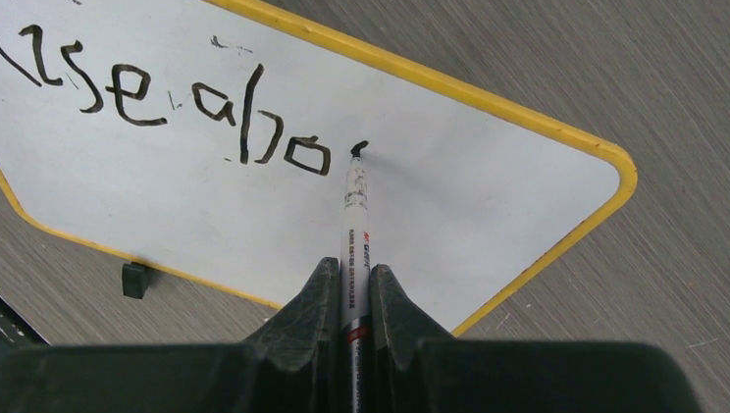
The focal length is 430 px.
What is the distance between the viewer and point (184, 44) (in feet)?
0.52

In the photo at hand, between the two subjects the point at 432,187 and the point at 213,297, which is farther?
the point at 213,297

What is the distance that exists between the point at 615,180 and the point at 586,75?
0.756 ft

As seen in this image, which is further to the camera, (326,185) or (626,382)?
(326,185)

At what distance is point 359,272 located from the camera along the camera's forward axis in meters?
0.13

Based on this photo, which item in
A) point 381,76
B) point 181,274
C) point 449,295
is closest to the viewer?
point 381,76

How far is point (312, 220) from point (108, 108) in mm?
105

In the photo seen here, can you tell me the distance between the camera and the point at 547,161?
163 millimetres

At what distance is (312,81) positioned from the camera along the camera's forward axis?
0.16 meters

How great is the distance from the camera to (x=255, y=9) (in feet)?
0.47

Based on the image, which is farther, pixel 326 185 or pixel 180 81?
pixel 326 185

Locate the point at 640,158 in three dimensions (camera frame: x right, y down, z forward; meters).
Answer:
(0.233, -0.041, 0.358)

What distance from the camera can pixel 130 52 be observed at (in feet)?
0.54

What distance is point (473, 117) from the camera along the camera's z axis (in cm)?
15.6

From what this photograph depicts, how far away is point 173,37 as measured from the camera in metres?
0.16

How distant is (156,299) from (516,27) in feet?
1.16

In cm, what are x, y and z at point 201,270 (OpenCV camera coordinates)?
(-11.0, 4.3, 28.5)

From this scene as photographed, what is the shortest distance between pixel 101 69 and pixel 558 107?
0.32m

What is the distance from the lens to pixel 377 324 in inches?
3.85

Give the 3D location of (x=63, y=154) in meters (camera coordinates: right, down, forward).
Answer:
(-0.157, -0.027, 0.219)

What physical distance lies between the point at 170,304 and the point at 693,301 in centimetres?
43.8

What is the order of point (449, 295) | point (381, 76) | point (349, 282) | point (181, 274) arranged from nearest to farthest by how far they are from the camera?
point (349, 282) → point (381, 76) → point (449, 295) → point (181, 274)

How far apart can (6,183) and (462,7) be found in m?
0.34
